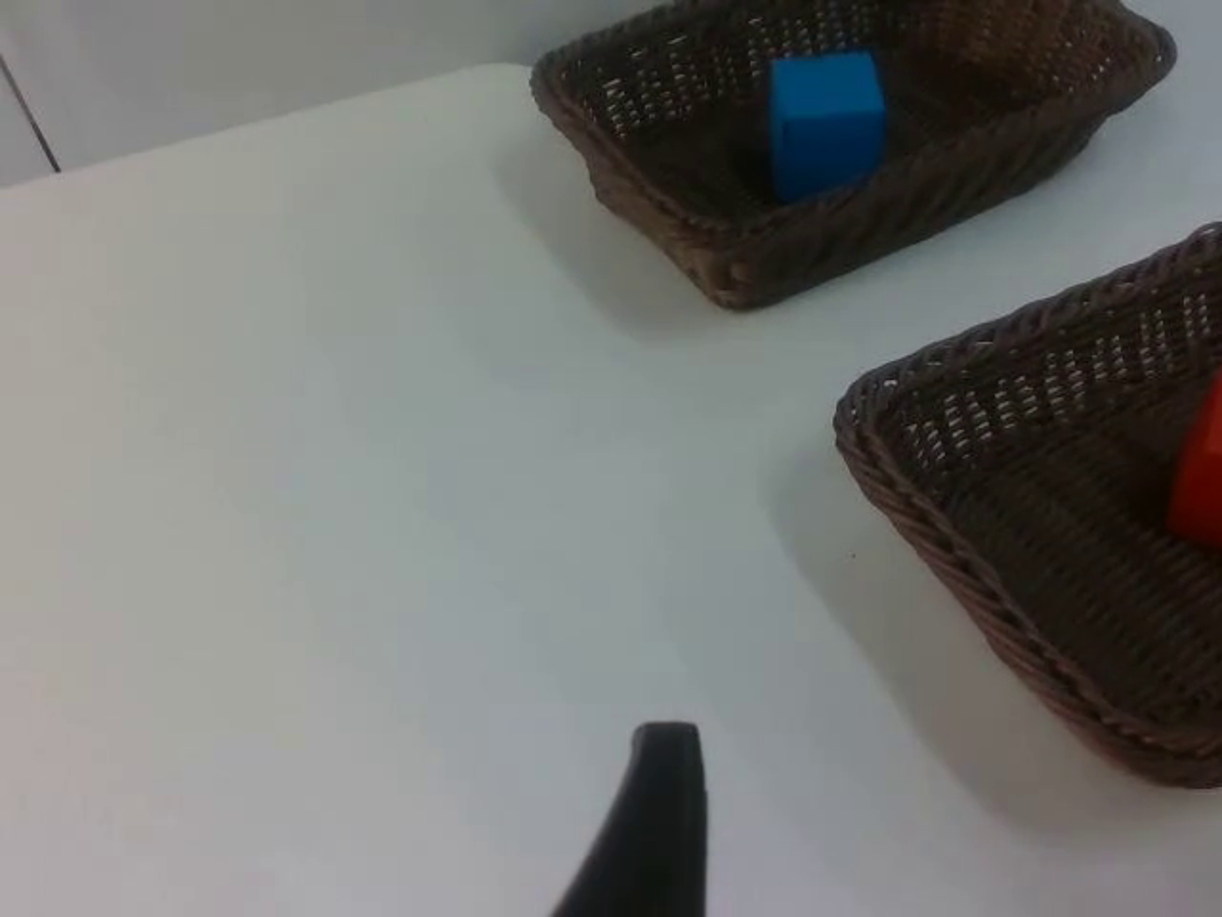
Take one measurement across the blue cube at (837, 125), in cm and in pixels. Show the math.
Real span ≈ 5.6 cm
Opposite edges: (769, 131), (885, 122)
Apparent span = sqrt((885 - 769)^2 + (131 - 122)^2) = 116 px
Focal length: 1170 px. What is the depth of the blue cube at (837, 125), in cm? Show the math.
Distance = focal length * real span / apparent span = 1170 * 5.6 / 116 = 56.5 cm
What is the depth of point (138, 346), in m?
0.600
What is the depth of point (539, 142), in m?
0.695
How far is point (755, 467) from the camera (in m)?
0.519
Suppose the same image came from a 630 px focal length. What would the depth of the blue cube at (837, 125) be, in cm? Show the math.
Distance = focal length * real span / apparent span = 630 * 5.6 / 116 = 30.4 cm
